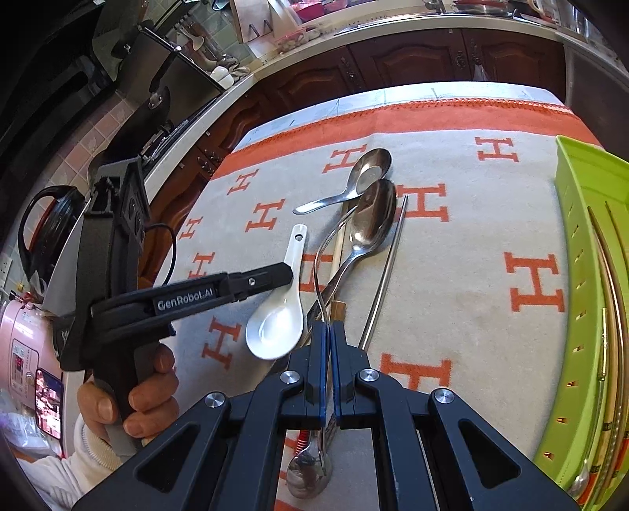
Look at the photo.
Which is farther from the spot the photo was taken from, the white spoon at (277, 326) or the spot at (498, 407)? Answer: The white spoon at (277, 326).
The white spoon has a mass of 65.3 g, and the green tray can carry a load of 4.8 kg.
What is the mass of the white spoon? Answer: The white spoon has a mass of 65.3 g.
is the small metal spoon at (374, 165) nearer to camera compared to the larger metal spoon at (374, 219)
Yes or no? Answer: No.
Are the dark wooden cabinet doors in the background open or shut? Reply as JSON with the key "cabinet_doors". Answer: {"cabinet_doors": "shut"}
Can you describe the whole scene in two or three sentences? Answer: In a kitchen, a table covered with a pale cloth patterned with orange letter H shapes holds a pile of spoons and long thin utensils, with a green tray on the right. A black gripper reaches in from the bottom, and a hand on the left holds another black device labelled GEN ROBOT.AI. Dark wooden cabinets and a counter curve around the background.
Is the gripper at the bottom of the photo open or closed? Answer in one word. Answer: Closed
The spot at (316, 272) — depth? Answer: 20.0 centimeters.
